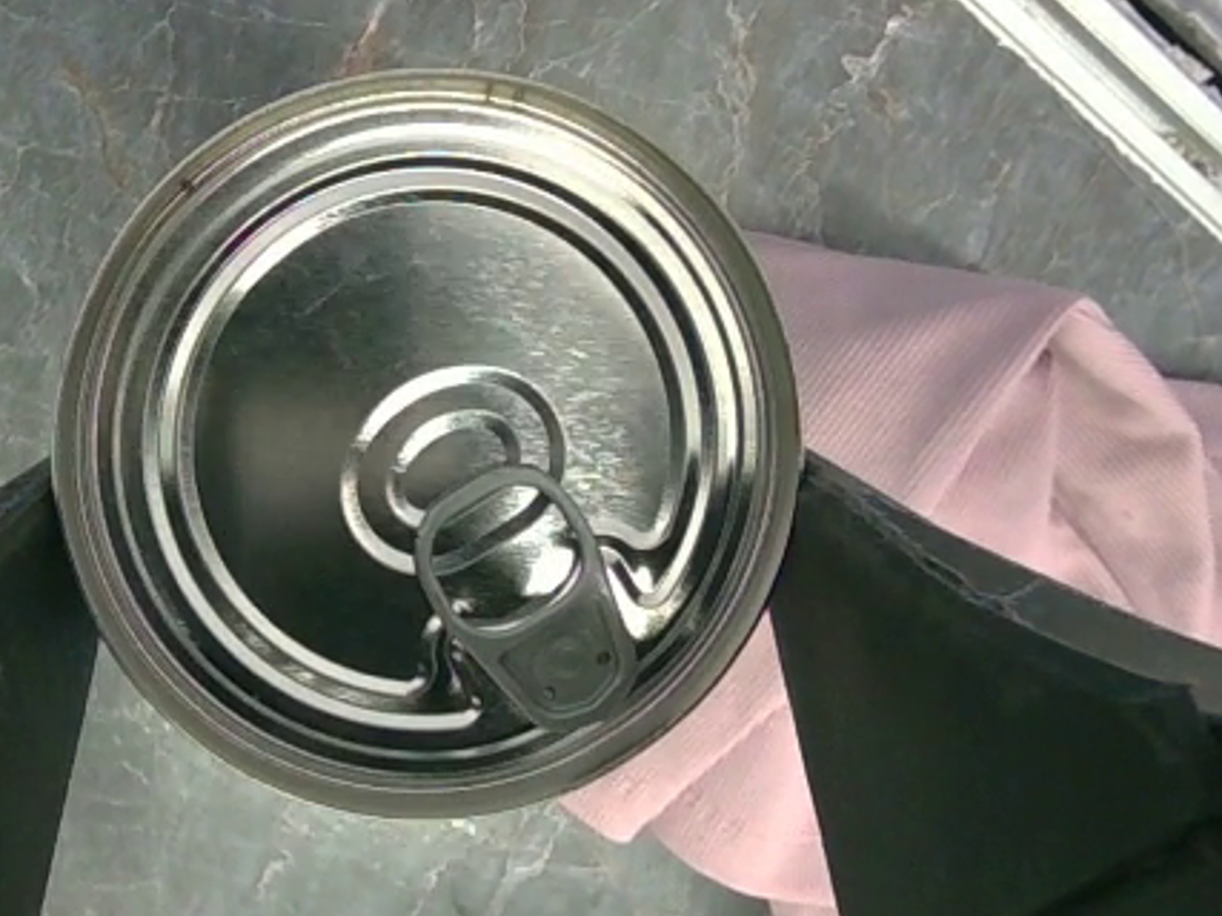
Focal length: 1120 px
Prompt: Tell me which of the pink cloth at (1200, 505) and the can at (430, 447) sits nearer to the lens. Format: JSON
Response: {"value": "can"}

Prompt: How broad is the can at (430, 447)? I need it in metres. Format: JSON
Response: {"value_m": 0.082}

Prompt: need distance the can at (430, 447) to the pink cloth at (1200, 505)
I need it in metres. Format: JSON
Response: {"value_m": 0.218}

